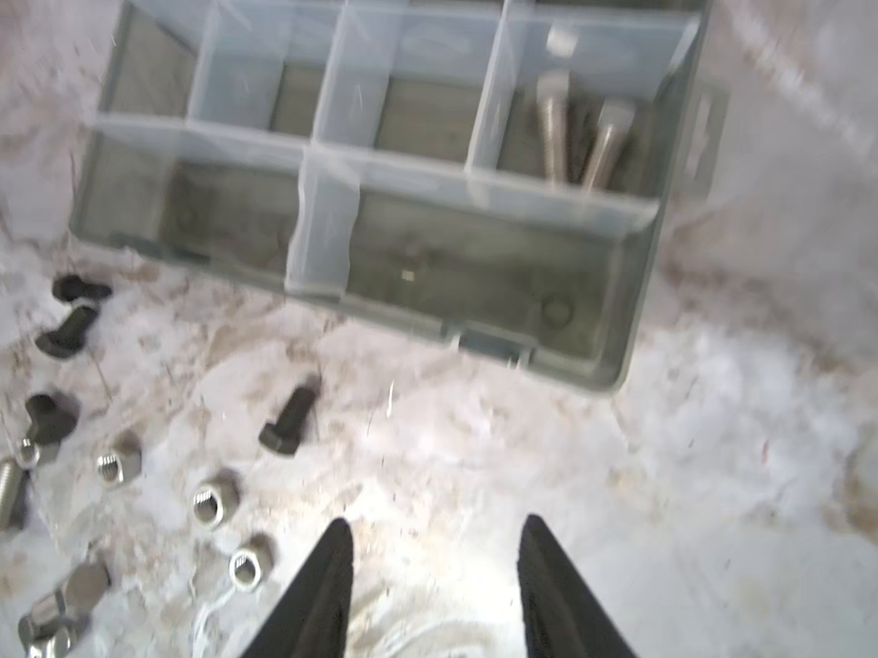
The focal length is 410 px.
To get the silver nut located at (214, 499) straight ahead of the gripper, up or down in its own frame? down
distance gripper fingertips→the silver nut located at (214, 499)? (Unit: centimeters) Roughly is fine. roughly 21 cm
